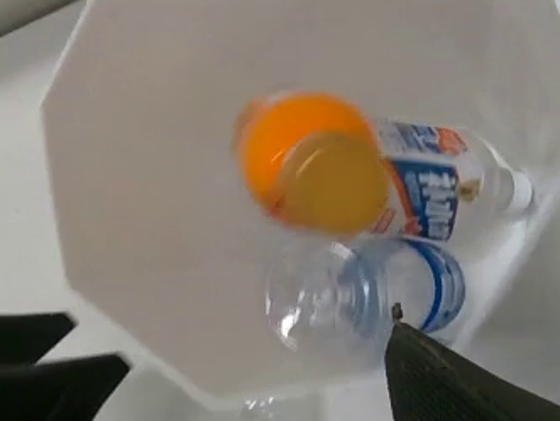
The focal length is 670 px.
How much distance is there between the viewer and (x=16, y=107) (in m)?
0.695

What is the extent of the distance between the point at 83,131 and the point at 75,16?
16.63 inches

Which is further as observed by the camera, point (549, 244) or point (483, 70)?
point (549, 244)

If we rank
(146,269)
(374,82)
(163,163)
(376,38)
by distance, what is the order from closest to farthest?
(146,269) → (163,163) → (376,38) → (374,82)

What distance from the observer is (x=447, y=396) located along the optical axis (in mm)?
111

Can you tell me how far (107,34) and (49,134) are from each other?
53 mm

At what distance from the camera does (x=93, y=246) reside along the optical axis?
11.59 inches

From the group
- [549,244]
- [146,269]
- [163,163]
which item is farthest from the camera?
[549,244]

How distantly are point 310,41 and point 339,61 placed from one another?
0.025m

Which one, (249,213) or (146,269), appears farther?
(249,213)

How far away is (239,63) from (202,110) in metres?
0.032

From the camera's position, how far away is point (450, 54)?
37.7 centimetres

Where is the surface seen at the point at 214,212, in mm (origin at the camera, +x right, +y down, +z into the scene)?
(-39, 1, 382)

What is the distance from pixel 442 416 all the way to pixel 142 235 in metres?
0.232

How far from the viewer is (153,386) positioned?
57.6 cm

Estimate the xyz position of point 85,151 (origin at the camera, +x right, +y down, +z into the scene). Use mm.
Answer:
(-92, -28, 307)

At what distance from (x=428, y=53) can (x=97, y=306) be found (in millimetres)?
229

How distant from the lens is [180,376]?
250 millimetres

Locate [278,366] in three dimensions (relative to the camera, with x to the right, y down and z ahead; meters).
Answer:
(-0.001, 0.070, 0.293)

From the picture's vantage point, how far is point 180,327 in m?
0.292

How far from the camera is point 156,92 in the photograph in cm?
33.7

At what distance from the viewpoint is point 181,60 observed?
0.338 meters
